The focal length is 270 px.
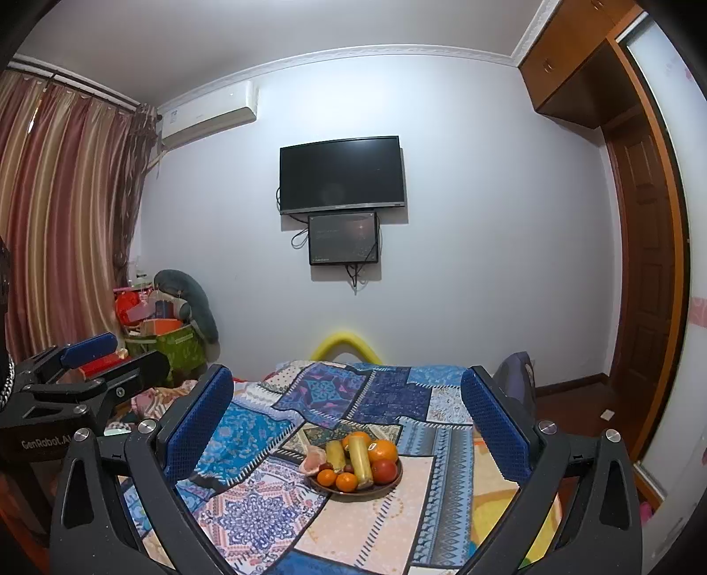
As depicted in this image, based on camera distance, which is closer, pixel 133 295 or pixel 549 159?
pixel 549 159

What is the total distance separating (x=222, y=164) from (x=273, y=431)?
176.3 centimetres

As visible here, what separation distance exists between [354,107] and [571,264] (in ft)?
5.828

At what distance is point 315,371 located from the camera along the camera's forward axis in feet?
2.826

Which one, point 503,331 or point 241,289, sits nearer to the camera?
point 503,331

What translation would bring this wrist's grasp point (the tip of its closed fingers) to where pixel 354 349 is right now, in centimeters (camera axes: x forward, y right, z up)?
(148.9, 5.6, -29.8)

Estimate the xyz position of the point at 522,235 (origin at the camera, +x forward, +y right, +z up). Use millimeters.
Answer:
(1408, 1102, 360)

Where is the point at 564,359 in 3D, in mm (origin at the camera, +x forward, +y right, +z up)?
(1450, 1574, -474)

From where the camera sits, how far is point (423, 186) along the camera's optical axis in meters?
1.473

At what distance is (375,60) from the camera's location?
4.562 feet

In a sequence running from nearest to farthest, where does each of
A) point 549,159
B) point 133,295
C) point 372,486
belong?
point 372,486
point 549,159
point 133,295

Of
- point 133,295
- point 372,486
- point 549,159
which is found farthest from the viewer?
point 133,295

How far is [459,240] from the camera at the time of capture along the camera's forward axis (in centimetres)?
147.7

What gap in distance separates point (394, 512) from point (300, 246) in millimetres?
1471

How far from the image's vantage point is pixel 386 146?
1411mm

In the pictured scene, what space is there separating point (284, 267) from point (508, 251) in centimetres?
138.3

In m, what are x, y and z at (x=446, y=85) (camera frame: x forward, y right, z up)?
(1.350, 0.683, 1.398)

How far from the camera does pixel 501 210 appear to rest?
141.4cm

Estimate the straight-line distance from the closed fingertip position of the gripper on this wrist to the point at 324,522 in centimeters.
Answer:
39.1

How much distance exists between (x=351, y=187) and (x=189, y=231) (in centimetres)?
120.1

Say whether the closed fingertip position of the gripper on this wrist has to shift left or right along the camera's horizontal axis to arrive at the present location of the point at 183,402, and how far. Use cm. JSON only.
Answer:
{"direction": "left", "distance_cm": 6.2}

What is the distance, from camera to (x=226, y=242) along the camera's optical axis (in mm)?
1684

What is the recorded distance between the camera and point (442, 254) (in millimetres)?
1500

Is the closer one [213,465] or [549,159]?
[213,465]

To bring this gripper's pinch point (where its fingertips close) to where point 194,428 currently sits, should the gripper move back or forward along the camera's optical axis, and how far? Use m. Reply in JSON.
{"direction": "back", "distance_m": 0.050}

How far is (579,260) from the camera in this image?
135.4 cm

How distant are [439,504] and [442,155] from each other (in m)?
1.666
